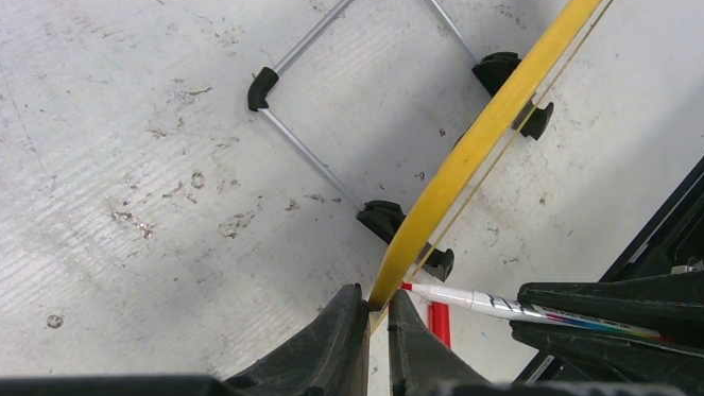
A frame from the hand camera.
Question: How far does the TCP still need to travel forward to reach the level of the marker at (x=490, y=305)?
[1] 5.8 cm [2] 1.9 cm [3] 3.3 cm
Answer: [3] 3.3 cm

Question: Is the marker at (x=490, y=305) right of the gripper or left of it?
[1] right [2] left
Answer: [1] right

